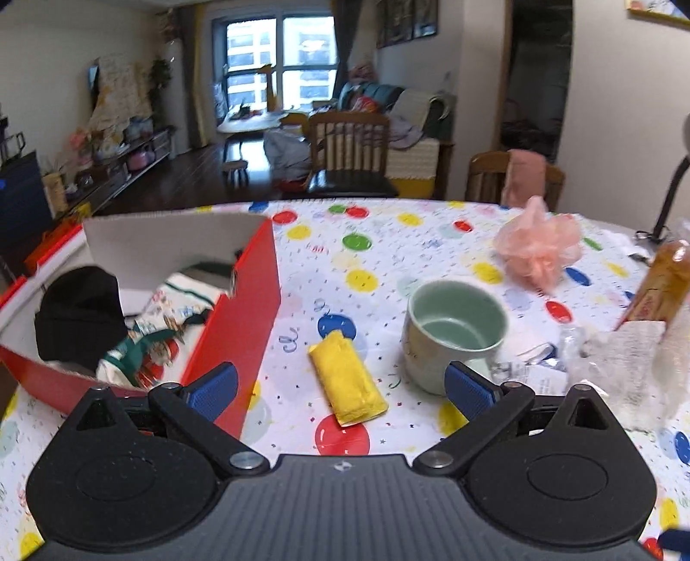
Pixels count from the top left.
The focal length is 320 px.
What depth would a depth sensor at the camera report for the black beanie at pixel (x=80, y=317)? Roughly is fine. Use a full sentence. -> The camera sees the black beanie at pixel (x=80, y=317) at a depth of 25 centimeters.
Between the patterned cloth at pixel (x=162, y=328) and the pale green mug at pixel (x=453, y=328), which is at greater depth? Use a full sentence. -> Of the patterned cloth at pixel (x=162, y=328) and the pale green mug at pixel (x=453, y=328), the one with the larger depth is the pale green mug.
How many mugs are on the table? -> Just one.
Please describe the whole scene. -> A table with a colorful spotted cover holds an open box with fabric items inside, a small yellow object, a pale green cup and some crumpled plastic. A dark two-part gripper is in the foreground. Behind the table are wooden chairs and a living area with a large bright window.
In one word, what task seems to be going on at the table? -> Tidying
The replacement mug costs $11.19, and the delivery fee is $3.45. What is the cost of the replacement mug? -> The replacement mug costs $11.19.
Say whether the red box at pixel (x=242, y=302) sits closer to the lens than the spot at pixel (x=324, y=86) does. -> yes
